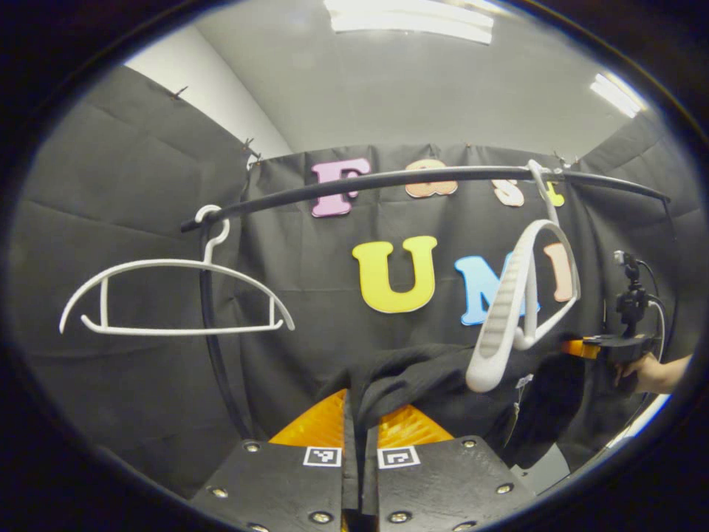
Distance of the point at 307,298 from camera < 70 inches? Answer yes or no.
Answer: yes
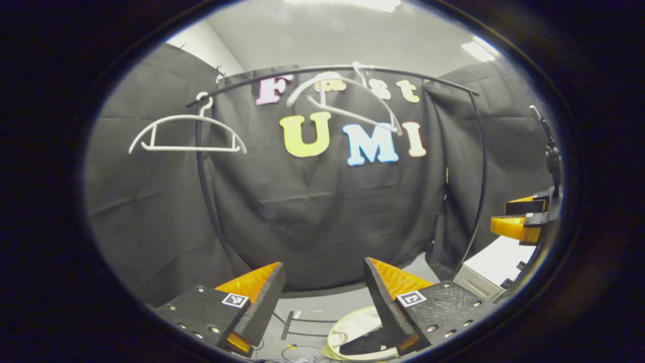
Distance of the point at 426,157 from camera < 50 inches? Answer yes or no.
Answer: yes
